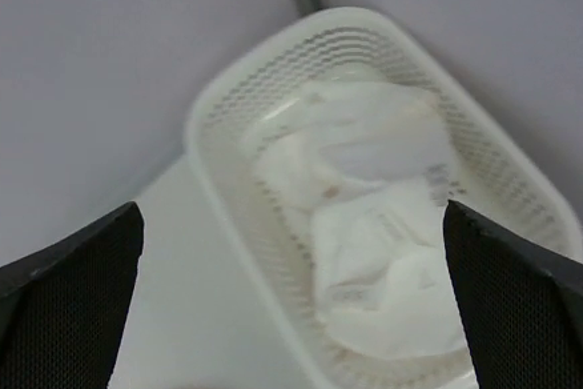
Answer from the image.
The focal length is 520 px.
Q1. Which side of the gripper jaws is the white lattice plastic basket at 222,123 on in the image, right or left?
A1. Left.

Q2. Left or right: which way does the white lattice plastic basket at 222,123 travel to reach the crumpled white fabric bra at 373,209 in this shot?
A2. Right.

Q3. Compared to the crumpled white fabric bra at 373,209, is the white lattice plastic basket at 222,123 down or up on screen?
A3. Up.

